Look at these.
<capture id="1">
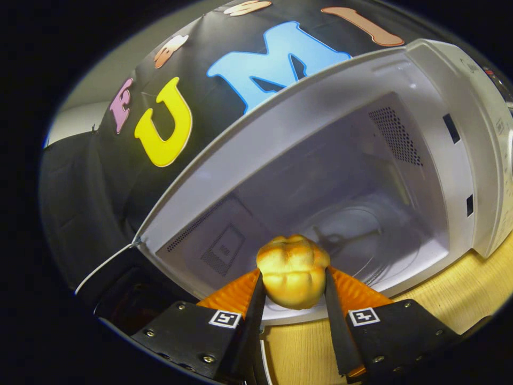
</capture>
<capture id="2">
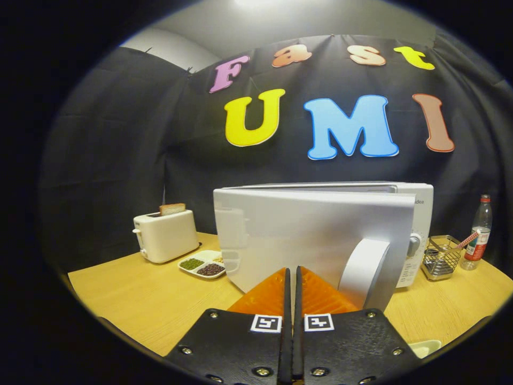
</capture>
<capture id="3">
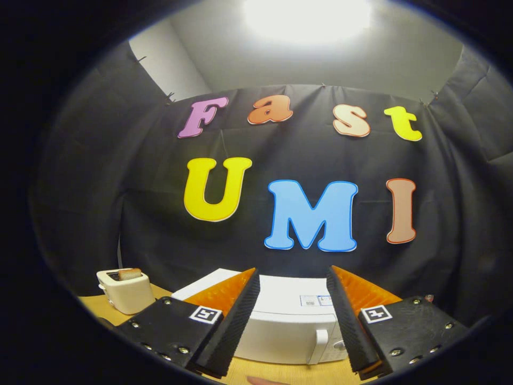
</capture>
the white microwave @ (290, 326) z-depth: 223 mm
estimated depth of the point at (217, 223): 662 mm
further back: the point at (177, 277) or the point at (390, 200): the point at (177, 277)
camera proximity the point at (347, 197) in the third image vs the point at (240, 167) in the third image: the point at (347, 197) in the third image
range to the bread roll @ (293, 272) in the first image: 108 mm
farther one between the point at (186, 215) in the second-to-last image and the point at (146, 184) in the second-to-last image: the point at (146, 184) in the second-to-last image
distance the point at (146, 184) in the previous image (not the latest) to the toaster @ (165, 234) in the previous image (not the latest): 536 mm
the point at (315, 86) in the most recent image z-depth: 799 mm
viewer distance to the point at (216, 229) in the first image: 299 mm
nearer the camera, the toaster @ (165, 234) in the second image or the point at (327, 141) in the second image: the toaster @ (165, 234) in the second image
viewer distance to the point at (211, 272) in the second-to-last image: 392 mm
